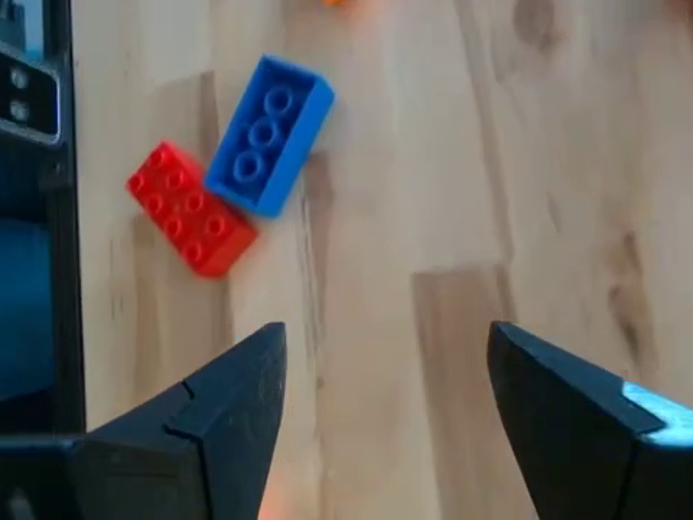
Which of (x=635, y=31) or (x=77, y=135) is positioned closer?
(x=635, y=31)

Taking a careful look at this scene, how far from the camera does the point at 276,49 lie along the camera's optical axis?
0.23 metres

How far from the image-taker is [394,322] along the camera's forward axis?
201 mm

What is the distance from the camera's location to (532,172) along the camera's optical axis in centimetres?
18.8

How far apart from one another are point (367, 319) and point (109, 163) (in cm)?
16.9

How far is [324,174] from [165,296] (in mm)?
104

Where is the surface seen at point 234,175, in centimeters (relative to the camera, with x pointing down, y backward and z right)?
(-3.8, -21.1, -5.0)

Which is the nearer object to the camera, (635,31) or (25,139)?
(635,31)

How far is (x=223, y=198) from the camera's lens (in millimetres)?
214

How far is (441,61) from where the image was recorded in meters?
0.20

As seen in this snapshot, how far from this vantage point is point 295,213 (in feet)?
0.72

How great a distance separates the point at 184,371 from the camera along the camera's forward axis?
232 millimetres

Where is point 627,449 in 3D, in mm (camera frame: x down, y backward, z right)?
(25, -60, 37)

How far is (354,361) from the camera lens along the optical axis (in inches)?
8.09

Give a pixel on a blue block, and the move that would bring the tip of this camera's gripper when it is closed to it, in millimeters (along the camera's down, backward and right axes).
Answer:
(270, 130), offset (-76, -98, -45)

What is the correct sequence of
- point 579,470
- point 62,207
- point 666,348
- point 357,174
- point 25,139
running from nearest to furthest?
point 579,470 → point 666,348 → point 357,174 → point 25,139 → point 62,207

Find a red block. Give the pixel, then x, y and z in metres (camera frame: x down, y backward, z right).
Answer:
(191, 207), at (-0.024, -0.213, -0.071)

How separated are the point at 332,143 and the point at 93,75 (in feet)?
0.52
